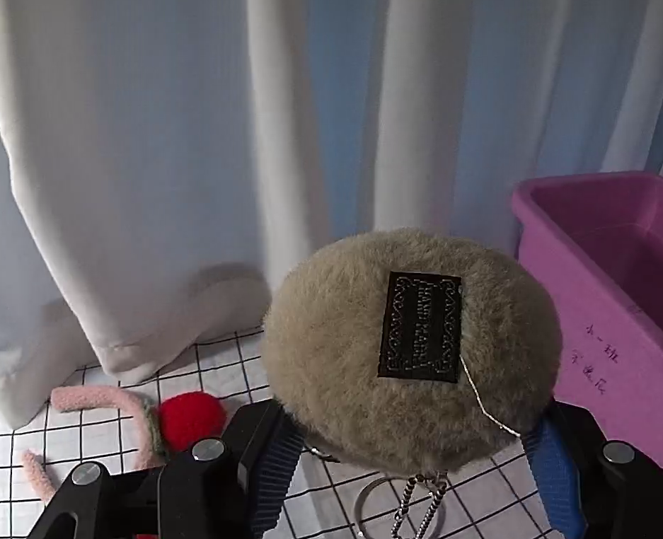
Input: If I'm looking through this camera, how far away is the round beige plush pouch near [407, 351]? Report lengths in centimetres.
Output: 8.6 centimetres from the camera.
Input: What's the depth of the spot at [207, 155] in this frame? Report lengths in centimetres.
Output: I'd say 35.1 centimetres.
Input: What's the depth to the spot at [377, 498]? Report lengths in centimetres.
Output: About 33.0 centimetres.
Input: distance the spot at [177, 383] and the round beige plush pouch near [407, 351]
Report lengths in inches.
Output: Approximately 15.4 inches.
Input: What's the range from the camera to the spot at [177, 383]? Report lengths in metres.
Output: 0.420 metres.
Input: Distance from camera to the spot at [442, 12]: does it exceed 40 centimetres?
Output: no
